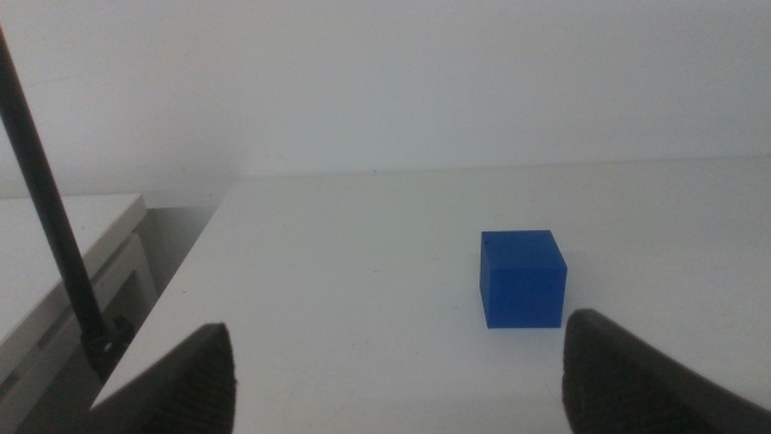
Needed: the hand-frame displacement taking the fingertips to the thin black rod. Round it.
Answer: Left 26 centimeters; up 0 centimeters; forward 29 centimeters
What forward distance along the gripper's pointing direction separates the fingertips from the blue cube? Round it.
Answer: Approximately 23 centimeters
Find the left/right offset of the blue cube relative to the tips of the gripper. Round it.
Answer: Right 9 centimeters
